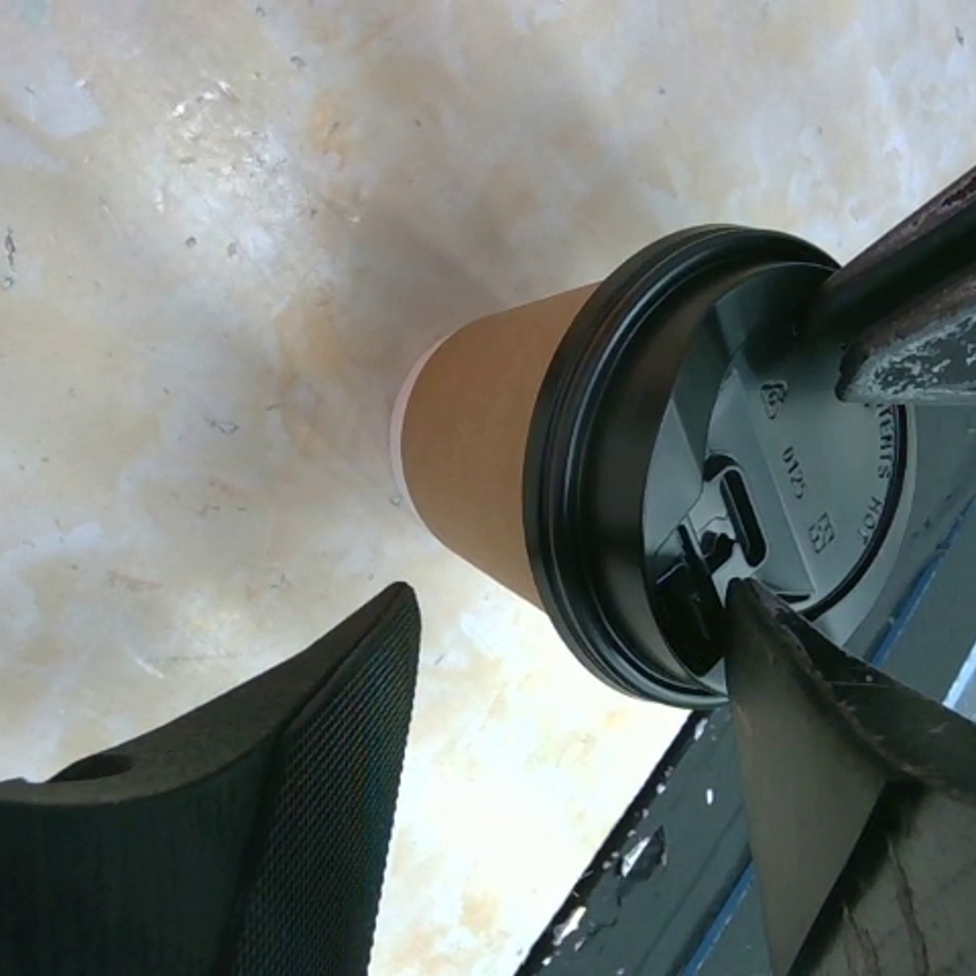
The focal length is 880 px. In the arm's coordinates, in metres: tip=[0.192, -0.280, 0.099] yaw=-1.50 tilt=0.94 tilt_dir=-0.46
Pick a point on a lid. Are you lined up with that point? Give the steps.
Lid: pixel (712, 468)
Going straight down, the gripper lands at: (569, 602)
Gap right in the image ~ 0.016 m
Gap up in the image ~ 0.023 m
Image right, in the arm's axes = (cos(yaw), sin(yaw)) = (cos(-1.50), sin(-1.50)) = (0.071, -0.997)
Image up, in the arm's axes = (-sin(yaw), cos(yaw)) = (0.997, 0.071)
Move = gap right * image right + gap up * image up = 0.016 * (0.071, -0.997) + 0.023 * (0.997, 0.071) = (0.024, -0.014) m
Target = tip + move = (0.192, -0.280) + (0.024, -0.014) = (0.216, -0.294) m
Length of the move = sqrt(0.024**2 + (-0.014)**2) = 0.028 m
Lined up (within 0.02 m)? 0.028 >= 0.02, so no
